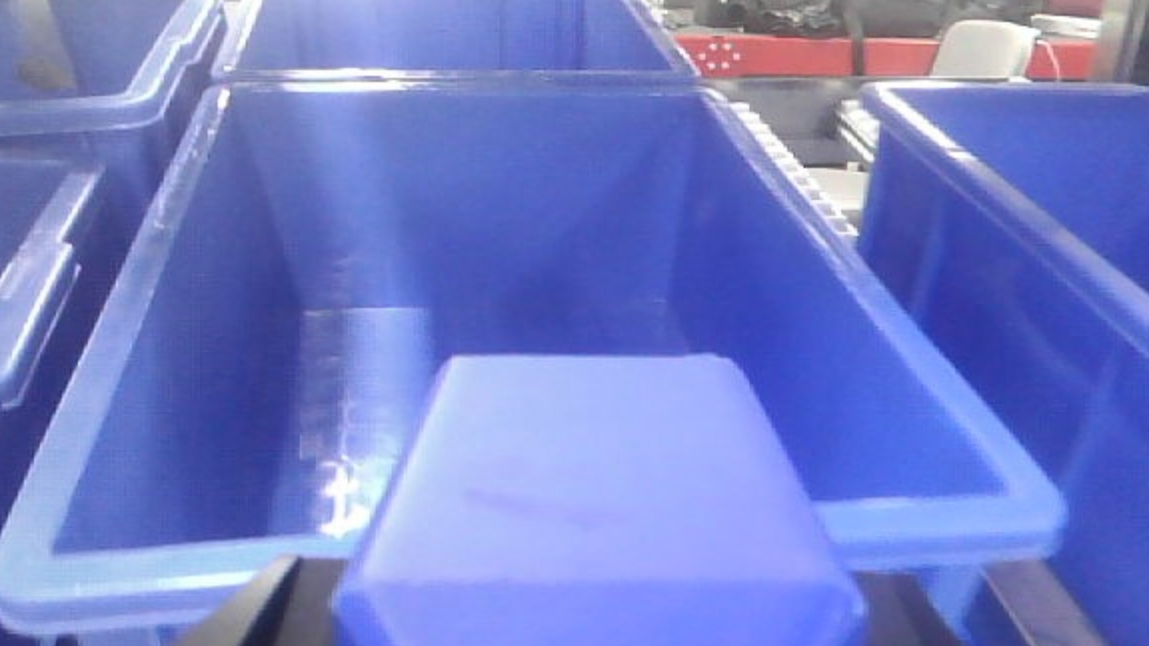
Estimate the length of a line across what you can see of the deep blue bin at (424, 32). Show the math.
True size: about 35.2 cm
Opposite edges: (230, 32), (666, 32)
Size in the image = 666 - 230 = 436 px
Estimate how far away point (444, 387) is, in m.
0.122
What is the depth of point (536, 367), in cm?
13.3
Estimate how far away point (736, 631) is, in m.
0.078
